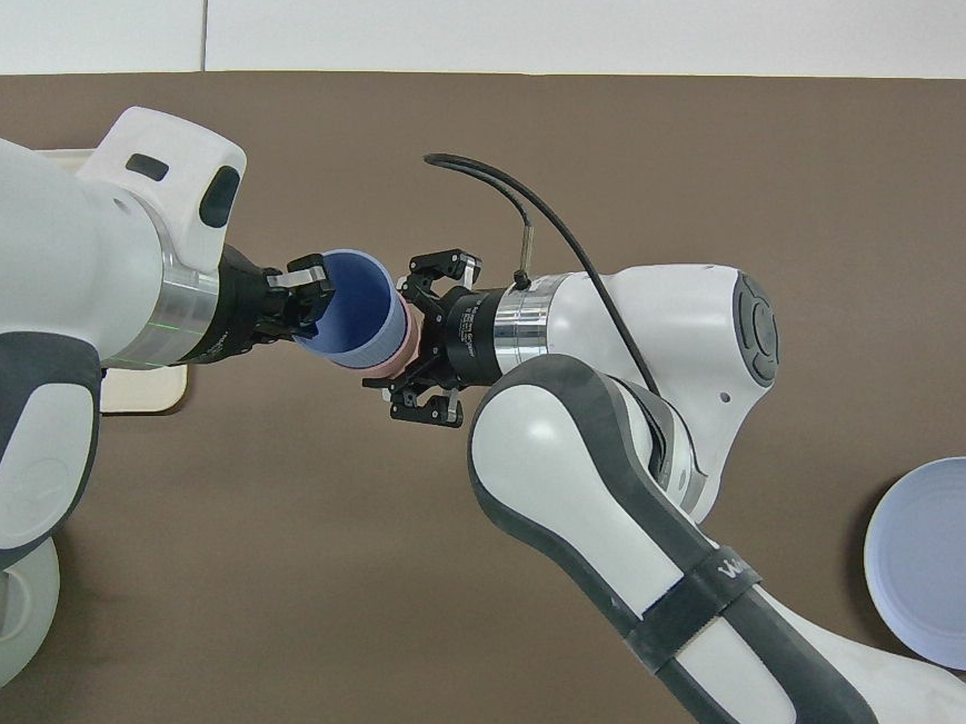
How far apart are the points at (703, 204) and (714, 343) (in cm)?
50.2
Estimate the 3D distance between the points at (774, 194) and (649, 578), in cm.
66.4
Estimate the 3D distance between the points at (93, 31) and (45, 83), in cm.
8.6
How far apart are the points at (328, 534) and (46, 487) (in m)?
0.553
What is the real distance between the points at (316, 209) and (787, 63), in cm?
58.4
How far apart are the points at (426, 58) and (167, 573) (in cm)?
66.1
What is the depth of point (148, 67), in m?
0.907
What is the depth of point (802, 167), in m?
0.889
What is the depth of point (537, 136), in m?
0.892
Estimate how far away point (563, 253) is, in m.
0.878
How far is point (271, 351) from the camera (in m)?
0.869
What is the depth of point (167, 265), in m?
0.351
